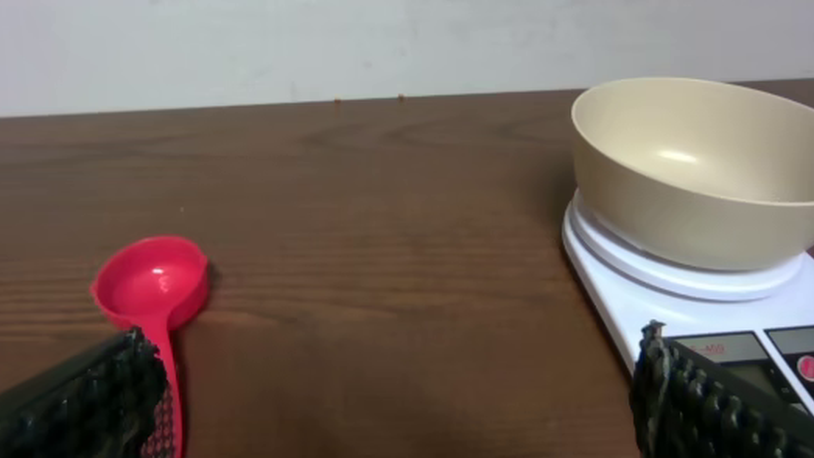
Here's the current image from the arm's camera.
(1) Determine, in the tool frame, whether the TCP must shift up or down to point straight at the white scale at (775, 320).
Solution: down
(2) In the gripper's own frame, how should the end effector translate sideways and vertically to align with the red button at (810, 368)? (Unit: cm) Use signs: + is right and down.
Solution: [21.3, 12.6]
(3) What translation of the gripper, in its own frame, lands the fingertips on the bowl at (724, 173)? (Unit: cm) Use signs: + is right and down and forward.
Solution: [23.9, 8.2, 26.8]
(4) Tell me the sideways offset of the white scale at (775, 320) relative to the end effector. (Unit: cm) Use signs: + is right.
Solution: 21.2
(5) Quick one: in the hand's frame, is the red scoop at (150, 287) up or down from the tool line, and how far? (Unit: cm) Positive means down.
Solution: 13.2
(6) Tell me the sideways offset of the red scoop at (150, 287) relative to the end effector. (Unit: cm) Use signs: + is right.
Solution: -16.4
